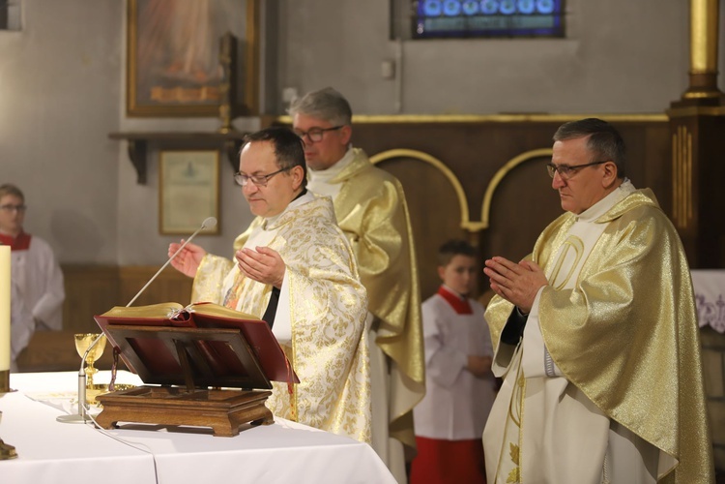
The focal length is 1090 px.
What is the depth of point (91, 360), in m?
3.205
